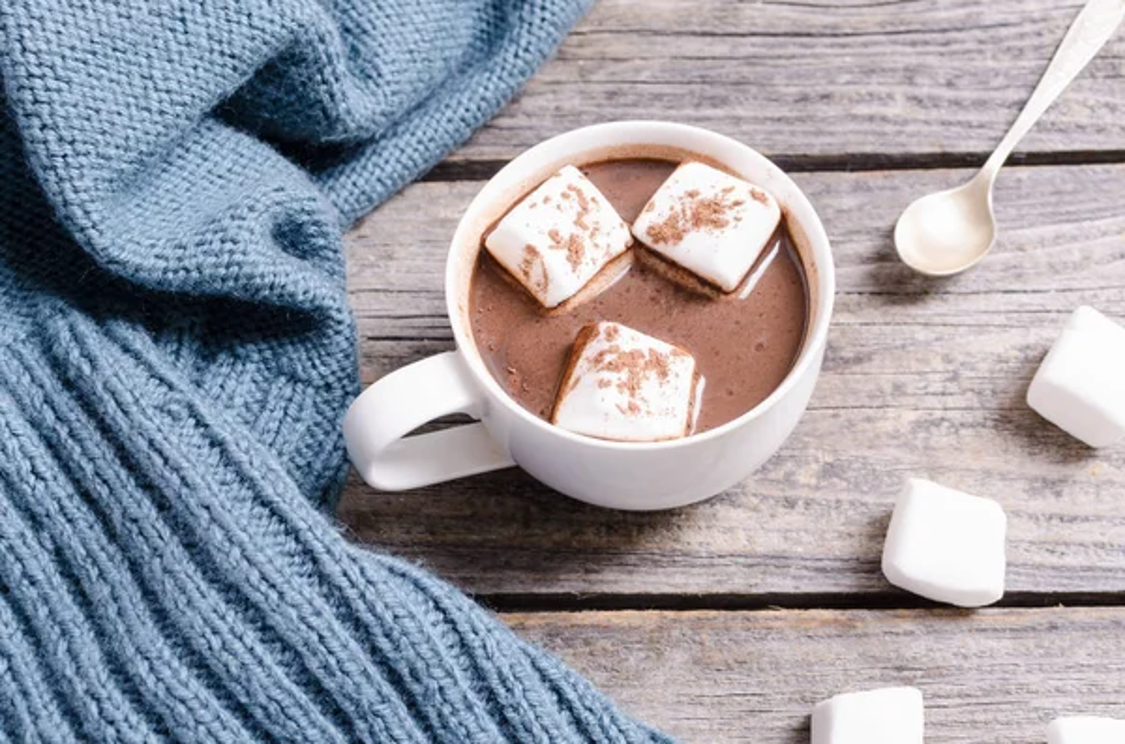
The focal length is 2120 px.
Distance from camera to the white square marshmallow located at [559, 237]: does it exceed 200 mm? Yes
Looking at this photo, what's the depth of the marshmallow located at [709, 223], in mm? About 524 mm
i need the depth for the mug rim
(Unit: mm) About 546 mm
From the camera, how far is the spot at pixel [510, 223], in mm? About 531 mm
